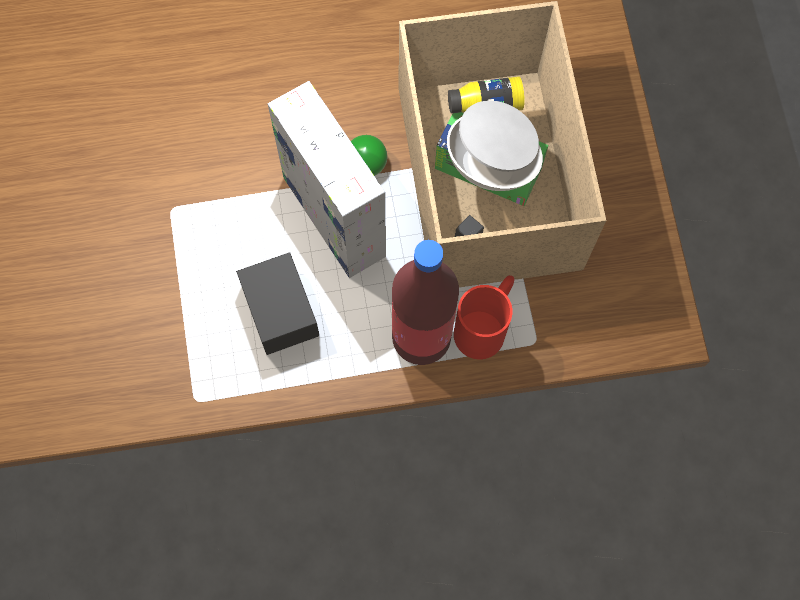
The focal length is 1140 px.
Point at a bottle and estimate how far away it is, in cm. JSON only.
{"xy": [424, 306], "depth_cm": 126.4}
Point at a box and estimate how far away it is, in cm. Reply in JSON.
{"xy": [278, 303], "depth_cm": 142.4}
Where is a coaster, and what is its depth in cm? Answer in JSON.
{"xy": [498, 136], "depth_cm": 142.8}
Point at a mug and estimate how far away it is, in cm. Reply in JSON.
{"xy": [483, 318], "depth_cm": 147.5}
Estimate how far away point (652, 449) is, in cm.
209.4
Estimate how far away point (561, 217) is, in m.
1.52
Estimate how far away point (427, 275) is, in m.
1.21
